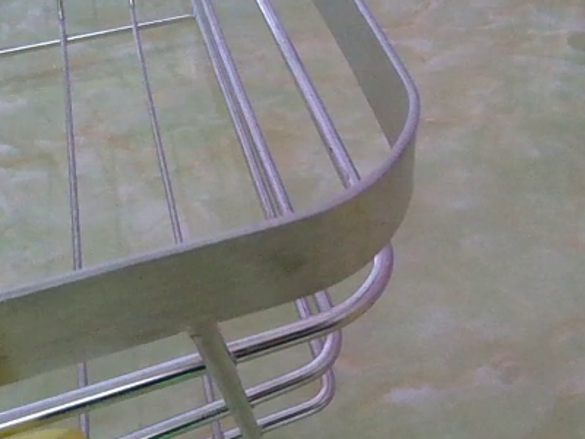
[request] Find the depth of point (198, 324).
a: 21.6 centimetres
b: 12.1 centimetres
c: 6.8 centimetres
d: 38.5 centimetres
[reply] c: 6.8 centimetres
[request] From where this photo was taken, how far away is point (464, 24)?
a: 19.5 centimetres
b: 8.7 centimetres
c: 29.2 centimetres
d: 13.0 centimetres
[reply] c: 29.2 centimetres
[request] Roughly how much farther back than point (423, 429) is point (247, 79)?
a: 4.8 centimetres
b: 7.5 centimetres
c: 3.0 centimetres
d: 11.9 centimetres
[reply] d: 11.9 centimetres
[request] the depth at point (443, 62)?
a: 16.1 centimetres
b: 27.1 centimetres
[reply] b: 27.1 centimetres
